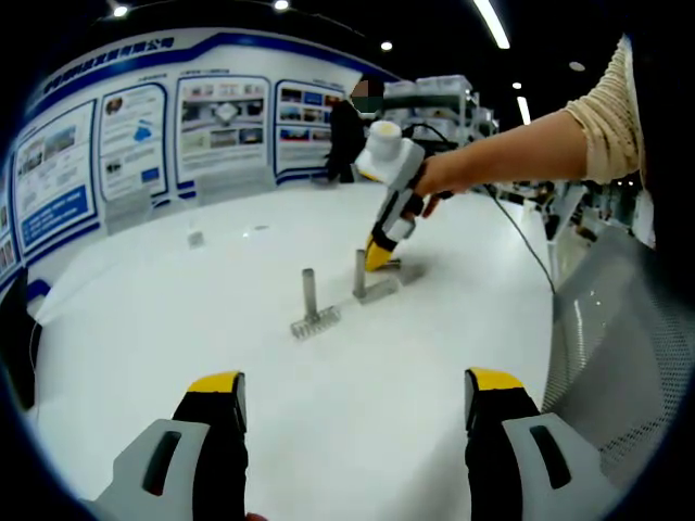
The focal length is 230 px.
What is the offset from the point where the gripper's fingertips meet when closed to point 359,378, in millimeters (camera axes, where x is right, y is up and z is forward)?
(4, -34, 58)

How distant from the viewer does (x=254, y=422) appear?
127mm

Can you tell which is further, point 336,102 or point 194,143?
point 336,102

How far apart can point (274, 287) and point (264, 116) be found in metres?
2.270

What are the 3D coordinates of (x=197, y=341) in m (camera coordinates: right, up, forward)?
(-0.159, -0.078, 0.190)

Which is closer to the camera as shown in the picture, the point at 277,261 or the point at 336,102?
the point at 277,261

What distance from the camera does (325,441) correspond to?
121 millimetres

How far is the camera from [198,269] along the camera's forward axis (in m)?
0.328

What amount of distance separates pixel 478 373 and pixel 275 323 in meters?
0.199

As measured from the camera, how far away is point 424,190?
26.0 cm

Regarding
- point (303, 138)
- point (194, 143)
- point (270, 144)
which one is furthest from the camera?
point (303, 138)

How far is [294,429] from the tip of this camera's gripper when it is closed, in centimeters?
7.0

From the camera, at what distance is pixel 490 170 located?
8.72 inches

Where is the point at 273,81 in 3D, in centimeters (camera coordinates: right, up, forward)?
(-79.1, 186.6, 168.0)

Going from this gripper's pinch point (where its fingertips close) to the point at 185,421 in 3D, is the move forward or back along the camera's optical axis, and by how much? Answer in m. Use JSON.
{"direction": "back", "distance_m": 0.062}

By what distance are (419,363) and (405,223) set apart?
165 mm

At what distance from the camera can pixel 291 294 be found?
0.279 meters

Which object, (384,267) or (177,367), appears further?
(384,267)

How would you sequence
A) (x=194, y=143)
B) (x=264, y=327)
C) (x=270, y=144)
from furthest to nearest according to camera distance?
(x=270, y=144), (x=194, y=143), (x=264, y=327)

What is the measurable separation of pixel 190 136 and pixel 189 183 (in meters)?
0.442

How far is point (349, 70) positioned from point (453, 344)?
3249 millimetres

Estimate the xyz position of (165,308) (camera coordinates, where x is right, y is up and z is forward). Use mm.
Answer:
(-245, -57, 228)

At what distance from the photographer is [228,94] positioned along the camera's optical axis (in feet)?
4.789

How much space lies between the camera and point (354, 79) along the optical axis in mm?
2280

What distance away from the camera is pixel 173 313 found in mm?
224

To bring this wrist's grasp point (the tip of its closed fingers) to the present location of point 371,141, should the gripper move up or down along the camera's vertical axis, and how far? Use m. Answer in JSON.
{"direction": "up", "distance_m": 0.201}

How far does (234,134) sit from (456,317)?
2291mm
